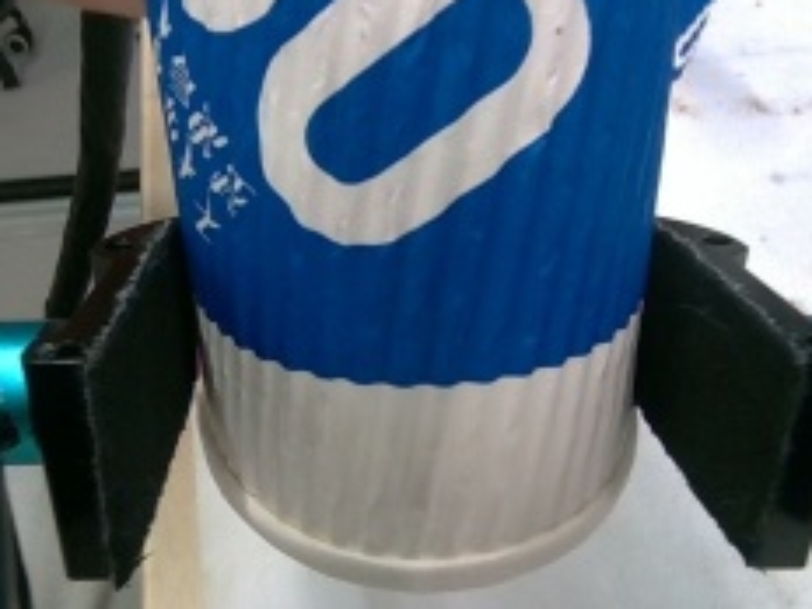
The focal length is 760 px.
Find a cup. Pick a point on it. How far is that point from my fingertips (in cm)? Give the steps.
Where the fingertips would meet: pixel (409, 358), depth ≈ 11.2 cm
Cup: pixel (414, 43), depth ≈ 7.1 cm
Forward = object depth − fingertip depth = 7.1 − 11.2 = -4.1 cm
Right of the fingertips ≈ -0.3 cm
Down from the fingertips ≈ -3.2 cm
Distance = √(forward² + right² + down²) = √((-4.1)² + (-0.3)² + (-3.2)²) = 5.2 cm
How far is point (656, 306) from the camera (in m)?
0.10
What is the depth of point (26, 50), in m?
2.11
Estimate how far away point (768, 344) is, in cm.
7.8
